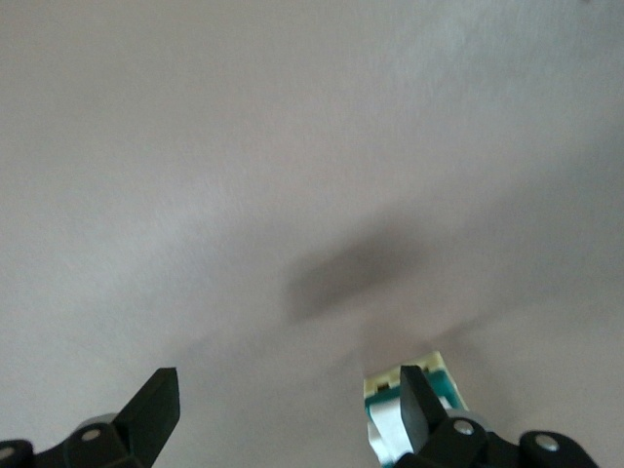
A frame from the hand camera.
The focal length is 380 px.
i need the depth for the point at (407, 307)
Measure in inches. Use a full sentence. The distance from the camera to the point at (407, 307) is 7.7 inches.
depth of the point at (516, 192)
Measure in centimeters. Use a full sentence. The point at (516, 192) is at a depth of 17.6 centimeters.
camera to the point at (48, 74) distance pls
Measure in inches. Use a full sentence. The estimated depth of the point at (48, 74) from the camera is 7.8 inches.
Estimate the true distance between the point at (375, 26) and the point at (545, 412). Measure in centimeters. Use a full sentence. The 3D distance between the point at (375, 26) and the point at (545, 412) comes to 21.1 centimeters.
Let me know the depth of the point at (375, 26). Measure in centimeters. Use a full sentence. In this image, the depth of the point at (375, 26) is roughly 17.0 centimeters.
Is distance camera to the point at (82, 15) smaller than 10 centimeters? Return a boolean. False
